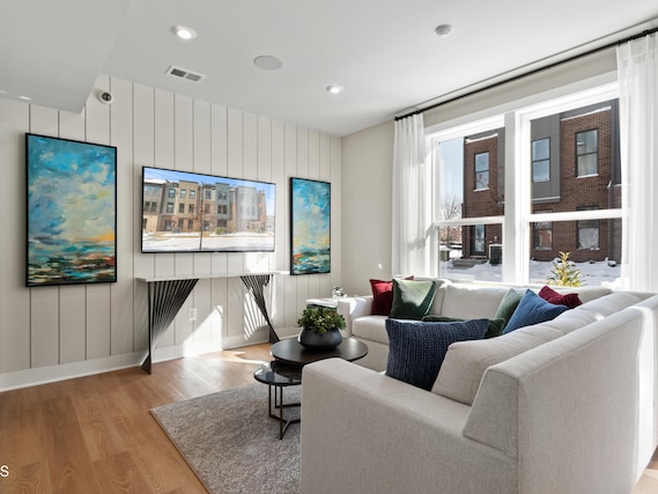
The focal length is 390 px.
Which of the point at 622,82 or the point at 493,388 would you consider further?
the point at 622,82

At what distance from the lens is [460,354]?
1.23 metres

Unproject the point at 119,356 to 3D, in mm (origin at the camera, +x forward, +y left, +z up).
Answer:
(3659, 1945, -1023)

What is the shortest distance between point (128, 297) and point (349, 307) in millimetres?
2091

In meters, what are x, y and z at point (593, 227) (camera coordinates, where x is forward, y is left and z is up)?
(3.11, -2.19, 0.16)

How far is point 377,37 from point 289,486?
2925mm

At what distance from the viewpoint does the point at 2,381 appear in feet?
10.2

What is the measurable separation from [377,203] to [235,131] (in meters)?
1.89

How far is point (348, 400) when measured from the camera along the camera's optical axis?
4.45ft

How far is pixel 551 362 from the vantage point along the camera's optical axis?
105 cm

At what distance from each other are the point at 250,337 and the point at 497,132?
3445 mm

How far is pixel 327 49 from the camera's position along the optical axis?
9.92ft

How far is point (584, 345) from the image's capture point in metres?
1.21

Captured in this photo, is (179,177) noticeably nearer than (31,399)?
No

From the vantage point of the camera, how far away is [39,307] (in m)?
3.29

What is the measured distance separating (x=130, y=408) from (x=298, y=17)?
9.62ft

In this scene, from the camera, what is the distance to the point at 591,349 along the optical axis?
1.24 metres

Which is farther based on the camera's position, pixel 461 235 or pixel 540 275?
pixel 461 235

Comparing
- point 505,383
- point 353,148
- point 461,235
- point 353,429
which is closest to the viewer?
point 505,383

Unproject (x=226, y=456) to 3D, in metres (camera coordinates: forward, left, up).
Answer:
(2.12, 0.56, -1.14)

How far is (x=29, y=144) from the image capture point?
10.5 feet

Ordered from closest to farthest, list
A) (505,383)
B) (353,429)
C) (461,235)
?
(505,383)
(353,429)
(461,235)

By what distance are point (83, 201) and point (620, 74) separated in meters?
4.43
